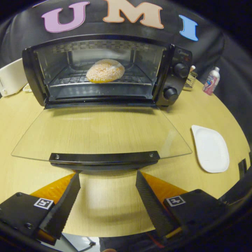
The distance from the door handle at (105,158) to the round bread bun at (105,71) is 0.175 meters.
The round bread bun at (105,71) is at a depth of 0.191 meters.
Between point (105,108) and the door handle at (105,158), the lens is nearest to the door handle at (105,158).
Measured from the camera, point (45,192) is 0.069 meters away.
Measured from the camera, point (21,120) is 0.214 meters away.
In the real scene, point (132,71) and point (105,108) are separated by 0.220 meters, point to point.
Relative to the camera, point (116,113) sits at a depth of 0.262 meters.
The distance between the camera and point (53,198) comes out to 0.064 meters.
